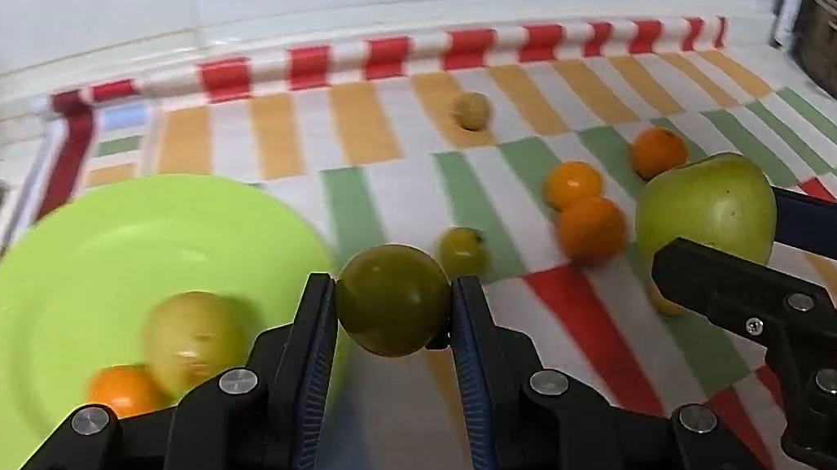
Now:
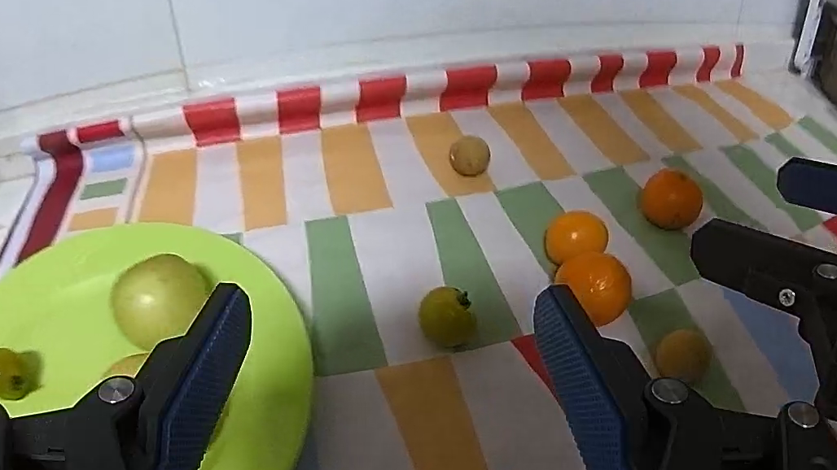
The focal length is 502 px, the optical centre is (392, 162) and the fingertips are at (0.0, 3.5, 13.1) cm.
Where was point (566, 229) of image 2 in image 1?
[564, 178]
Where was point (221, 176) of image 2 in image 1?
[236, 131]
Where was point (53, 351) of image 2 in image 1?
[81, 307]
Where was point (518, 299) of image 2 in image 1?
[522, 240]
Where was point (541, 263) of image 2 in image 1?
[541, 209]
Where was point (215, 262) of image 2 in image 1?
[239, 209]
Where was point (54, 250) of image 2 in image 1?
[77, 205]
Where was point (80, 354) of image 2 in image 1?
[108, 307]
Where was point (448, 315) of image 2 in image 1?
[462, 252]
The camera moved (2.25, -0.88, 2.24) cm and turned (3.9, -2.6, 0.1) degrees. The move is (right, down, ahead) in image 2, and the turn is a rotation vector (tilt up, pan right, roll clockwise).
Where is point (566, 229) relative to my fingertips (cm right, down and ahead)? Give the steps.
Match in image 1: (564, 178)
Lens distortion: small
With the camera's turn undone = (564, 178) rotated by (-3.9, 2.6, -0.1) degrees = (591, 213)
Parallax in x = 591 - 566 = 25 px
Pixels from centre = 591 - 392 = 199 px
Depth = (focal length × move right - pixels from centre × move ahead) / parallax = (502 × 2.25 - 199 × 2.24) / 25 = (1129.5 - 445.76) / 25 = 683.74 / 25 = 27.3 cm
Right of the camera ≈ 10.0 cm
Down from the camera ≈ 3.9 cm
Offset = (right, down, depth) - fingertips = (10.0, 3.9, 27.3) - (0.0, 3.5, 13.1) = (10.0, 0.4, 14.2) cm
Between the fingers? no
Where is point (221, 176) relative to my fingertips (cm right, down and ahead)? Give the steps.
Match in image 1: (236, 131)
Lens distortion: small
With the camera's turn undone = (236, 131) rotated by (-3.9, 2.6, -0.1) degrees = (261, 166)
Parallax in x = 261 - 221 = 40 px
Pixels from centre = 261 - 392 = -131 px
Depth = (focal length × move right - pixels from centre × move ahead) / parallax = (502 × 2.25 - (-131) × 2.24) / 40 = (1129.5 - (-293.44)) / 40 = 1422.94 / 40 = 35.6 cm
Right of the camera ≈ -12.6 cm
Down from the camera ≈ 1.1 cm
Offset = (right, down, depth) - fingertips = (-12.6, 1.1, 35.6) - (0.0, 3.5, 13.1) = (-12.6, -2.4, 22.5) cm
Between the fingers? no
